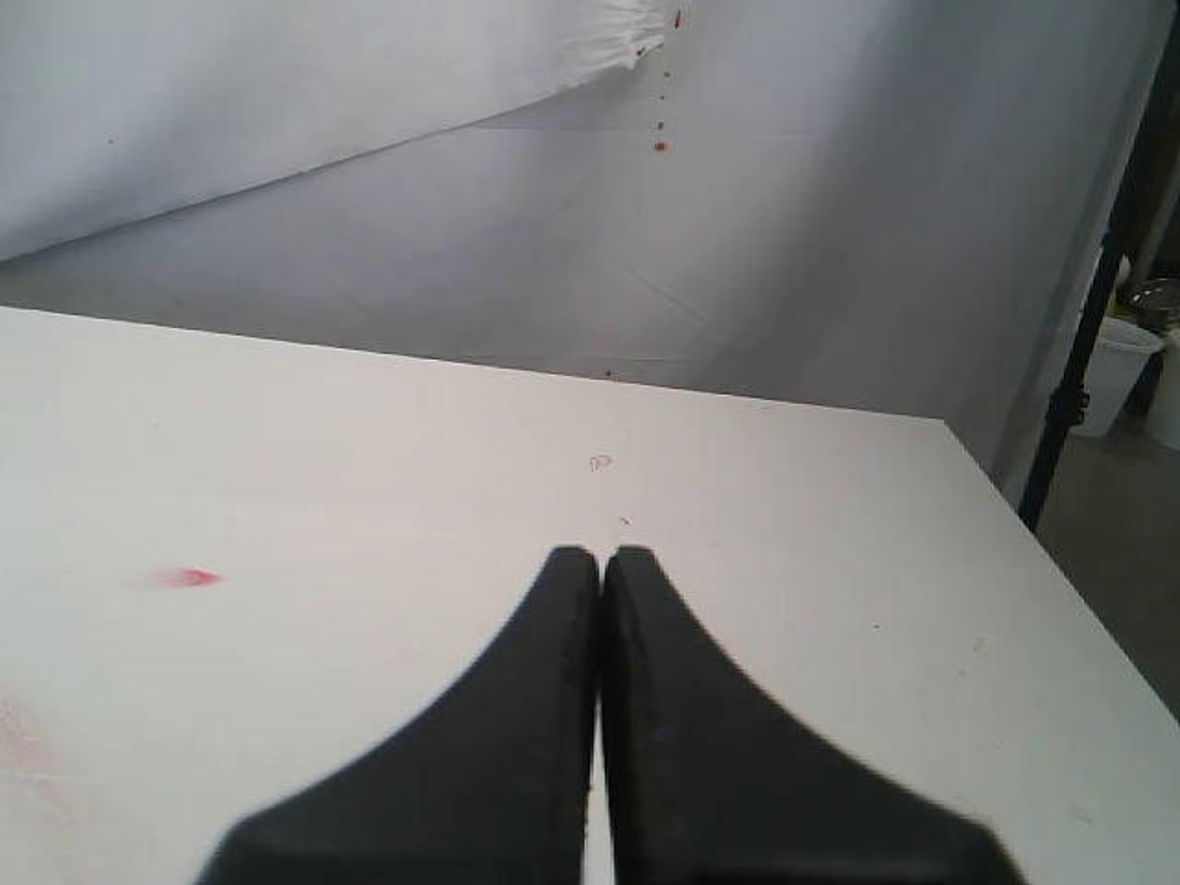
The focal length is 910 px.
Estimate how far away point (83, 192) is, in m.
0.919
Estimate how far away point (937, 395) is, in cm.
105.9
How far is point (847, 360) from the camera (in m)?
1.033
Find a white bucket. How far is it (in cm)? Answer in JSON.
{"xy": [1125, 349], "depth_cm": 248.1}
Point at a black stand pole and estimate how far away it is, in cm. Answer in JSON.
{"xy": [1066, 404], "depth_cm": 98.9}
